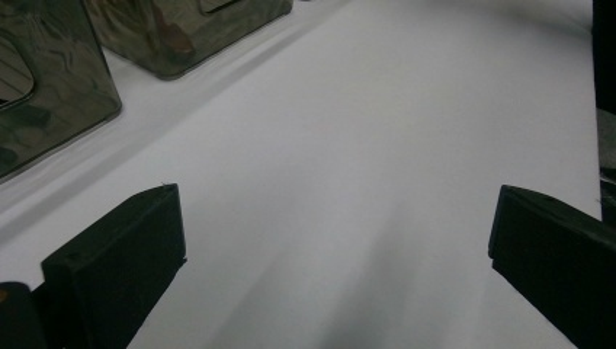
- Measure the surface at (18, 137) to the surface at (442, 317), straight line. I need it in inches.
- Around 8.0 inches
- The surface at (542, 143) closer than the surface at (260, 249)? True or false?
- False
- If you stretched a string from the surface at (28, 26) straight to the surface at (260, 249), how long would it be, in inches?
- Around 5.2 inches
- The surface at (385, 245) — depth, in inches?
- Around 5.9 inches
- What's the distance from my viewpoint to the surface at (442, 317), in inches?
- Around 5.2 inches
- Report the depth value at the surface at (28, 26). I need it in inches.
- Around 5.0 inches
- What's the camera's distance to the surface at (18, 137), in inches?
- Around 5.6 inches
